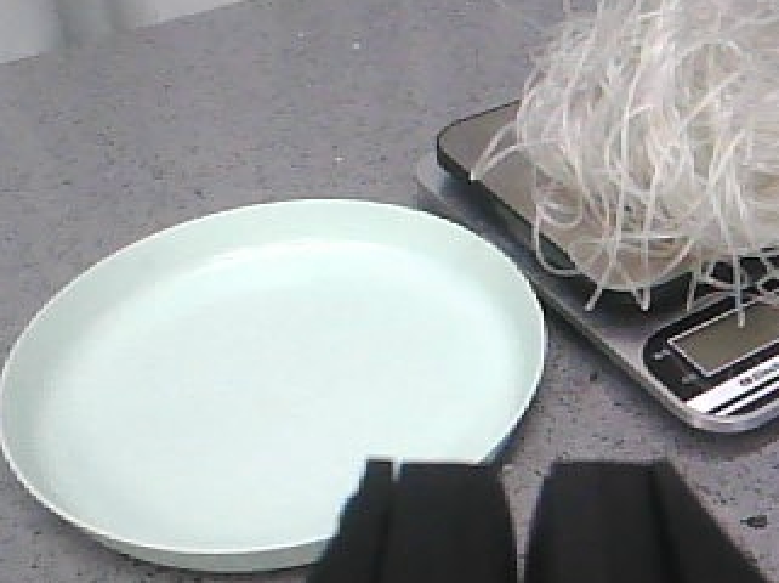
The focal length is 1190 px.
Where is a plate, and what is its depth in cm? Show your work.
Pixel: (197, 399)
Opposite edges: (44, 505), (489, 245)
Span in the image = √((489 - 44)² + (505 - 245)²) = 515 px
True span ≈ 18.0 cm
Distance from the camera = focal length × true span / span in the image = 1190 × 18.0 / 515 = 41.6 cm
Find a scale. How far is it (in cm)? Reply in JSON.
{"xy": [726, 368], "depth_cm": 39.2}
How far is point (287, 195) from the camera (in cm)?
52.9
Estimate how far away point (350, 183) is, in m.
0.537
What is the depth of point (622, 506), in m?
0.107
